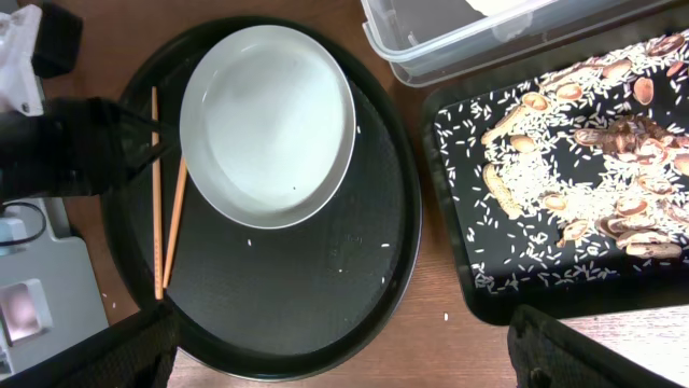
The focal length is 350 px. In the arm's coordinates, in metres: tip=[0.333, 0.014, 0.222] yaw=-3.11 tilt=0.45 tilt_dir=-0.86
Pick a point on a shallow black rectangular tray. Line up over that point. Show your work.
Shallow black rectangular tray: pixel (659, 289)
Going straight down, the gripper lands at: (416, 216)
Gap right in the image ≈ 0.173 m
Gap up in the image ≈ -0.044 m
Image right, in the arm's axes = (cos(yaw), sin(yaw)) = (cos(-3.11), sin(-3.11)) = (-1.000, -0.032)
Image up, in the arm's axes = (-sin(yaw), cos(yaw)) = (0.032, -1.000)
Move = gap right × image right + gap up × image up = 0.173 × (-1.000, -0.032) + (-0.044) × (0.032, -1.000) = (-0.174, 0.038) m
Goal = tip + move = (0.333, 0.014) + (-0.174, 0.038) = (0.159, 0.052) m
Distance to move = √((-0.174)² + 0.038²) = 0.178 m
Lined up before moving (within 0.02 m)? 0.178 ≥ 0.02, so no
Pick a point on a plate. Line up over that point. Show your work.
Plate: pixel (269, 122)
Going straight down, the gripper lands at: (416, 216)
Gap right in the image ≈ -0.144 m
Gap up in the image ≈ 0.085 m
Image right, in the arm's axes = (cos(yaw), sin(yaw)) = (cos(-3.11), sin(-3.11)) = (-1.000, -0.032)
Image up, in the arm's axes = (-sin(yaw), cos(yaw)) = (0.032, -1.000)
Move = gap right × image right + gap up × image up = -0.144 × (-1.000, -0.032) + 0.085 × (0.032, -1.000) = (0.147, -0.080) m
Goal = tip + move = (0.333, 0.014) + (0.147, -0.080) = (0.480, -0.066) m
Distance to move = √(0.147² + (-0.080)²) = 0.167 m
Lined up before moving (within 0.02 m)? 0.167 ≥ 0.02, so no
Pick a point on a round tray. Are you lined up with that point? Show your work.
Round tray: pixel (283, 295)
Going straight down, the gripper lands at: (416, 216)
Gap right in the image ≈ -0.134 m
Gap up in the image ≈ -0.091 m
Image right, in the arm's axes = (cos(yaw), sin(yaw)) = (cos(-3.11), sin(-3.11)) = (-1.000, -0.032)
Image up, in the arm's axes = (-sin(yaw), cos(yaw)) = (0.032, -1.000)
Move = gap right × image right + gap up × image up = -0.134 × (-1.000, -0.032) + (-0.091) × (0.032, -1.000) = (0.131, 0.095) m
Goal = tip + move = (0.333, 0.014) + (0.131, 0.095) = (0.464, 0.109) m
Distance to move = √(0.131² + 0.095²) = 0.162 m
Lined up (within 0.02 m)? 0.162 ≥ 0.02, so no
